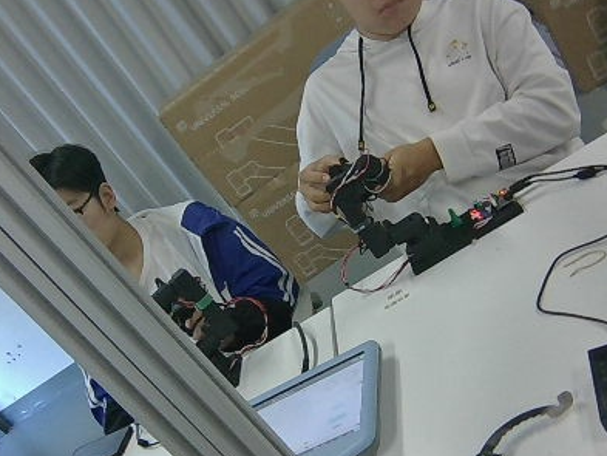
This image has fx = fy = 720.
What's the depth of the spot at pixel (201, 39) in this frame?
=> That's 126.4 in.
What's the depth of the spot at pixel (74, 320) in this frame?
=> That's 18.1 in.
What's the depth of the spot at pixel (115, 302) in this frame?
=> That's 18.0 in.
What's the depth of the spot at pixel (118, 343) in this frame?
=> That's 18.4 in.
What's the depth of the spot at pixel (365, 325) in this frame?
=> That's 44.9 in.
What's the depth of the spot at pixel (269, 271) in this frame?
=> That's 60.5 in.
